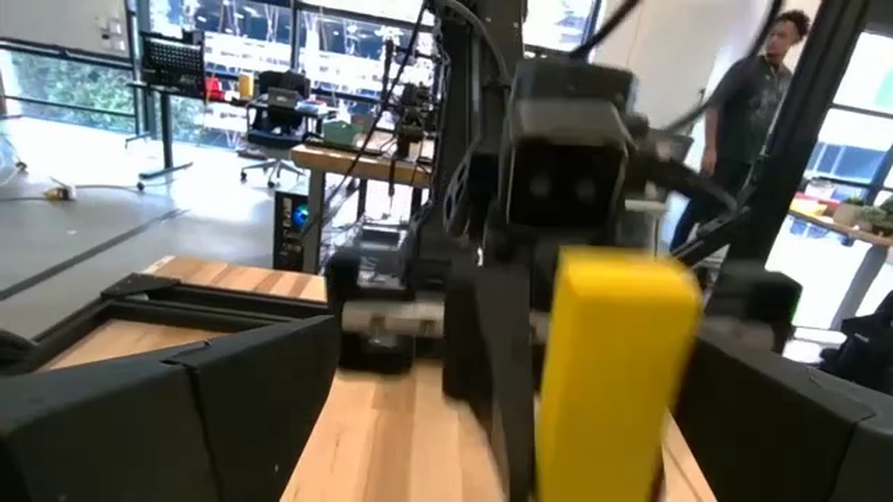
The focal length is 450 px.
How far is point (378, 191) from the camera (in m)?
2.970
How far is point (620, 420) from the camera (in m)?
0.089
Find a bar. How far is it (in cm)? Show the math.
Pixel: (614, 364)
Edge pixels: (542, 370), (678, 388)
Size in the image = √((678 − 542)² + (388 − 370)²) = 137 px
Real size ≈ 2.6 cm
Distance = focal length × real size / size in the image = 450 × 2.6 / 137 = 8.5 cm
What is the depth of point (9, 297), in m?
1.906
